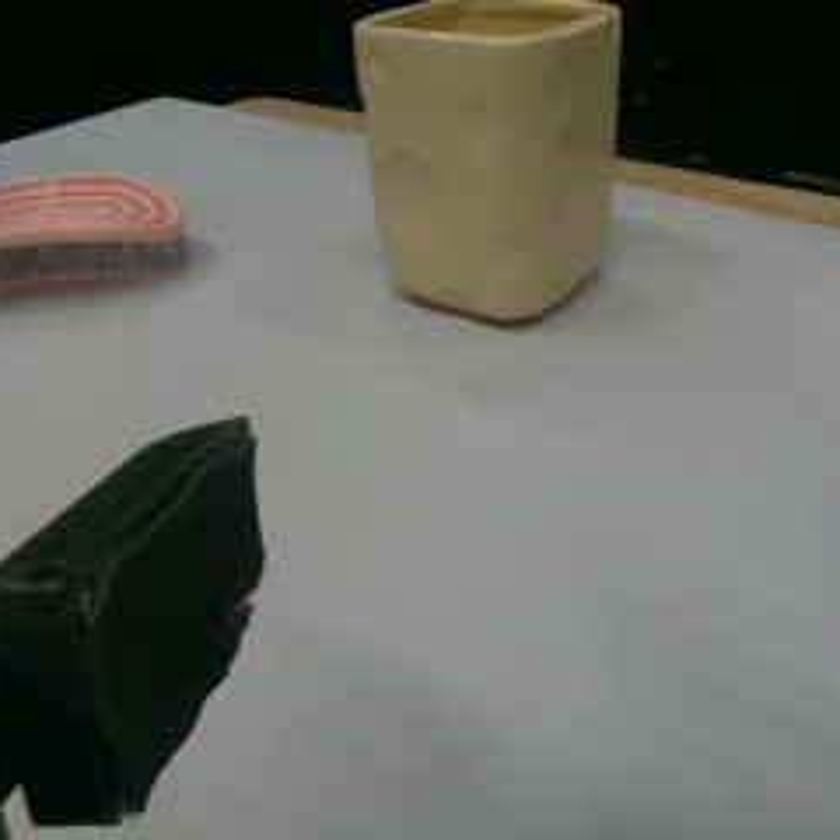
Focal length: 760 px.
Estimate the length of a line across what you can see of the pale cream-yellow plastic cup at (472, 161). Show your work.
Real size: about 9.7 cm
Endpoints: (369, 161), (610, 161)
Size in the image = 610 - 369 = 241 px
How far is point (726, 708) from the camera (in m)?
0.177
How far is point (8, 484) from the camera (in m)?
0.248
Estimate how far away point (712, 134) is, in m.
1.815
